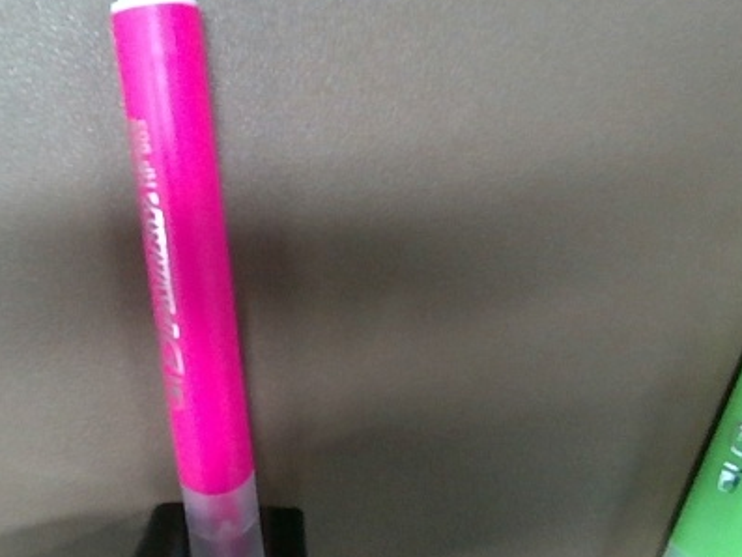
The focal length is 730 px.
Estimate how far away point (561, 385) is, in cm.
16.0
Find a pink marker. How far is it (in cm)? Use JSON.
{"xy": [157, 17], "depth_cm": 12.0}
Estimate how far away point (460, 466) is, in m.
0.161
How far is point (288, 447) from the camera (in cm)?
15.5
